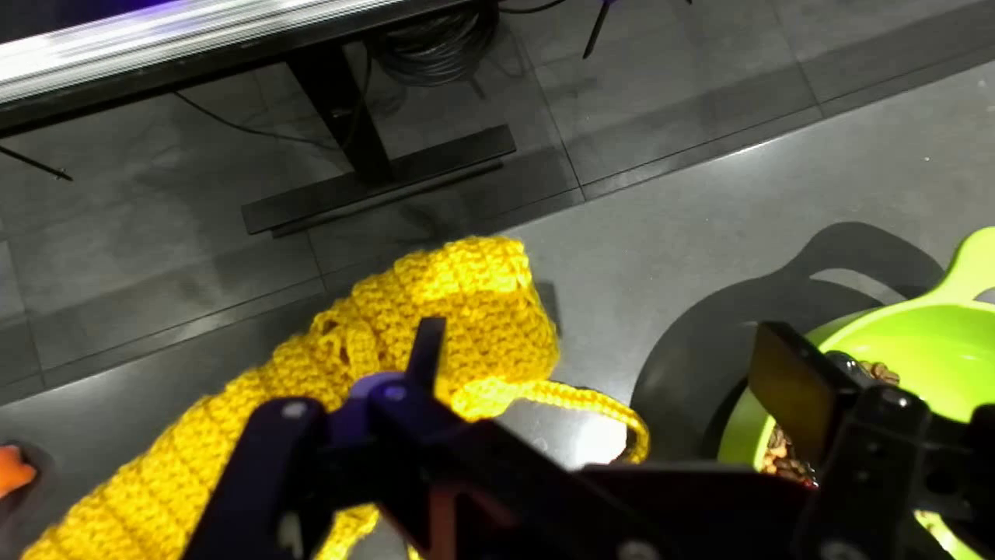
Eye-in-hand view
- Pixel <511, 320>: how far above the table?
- Its height is 2.5 inches.
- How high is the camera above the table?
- The camera is at 12.6 inches.
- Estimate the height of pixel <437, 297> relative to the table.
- It's 2.5 inches up.
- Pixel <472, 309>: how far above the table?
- It's 2.5 inches up.
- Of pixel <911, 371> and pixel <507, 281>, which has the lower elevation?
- Pixel <911, 371> is lower.
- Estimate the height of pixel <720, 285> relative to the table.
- Its height is 0.0 inches.
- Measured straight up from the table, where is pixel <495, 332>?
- Its height is 2.5 inches.
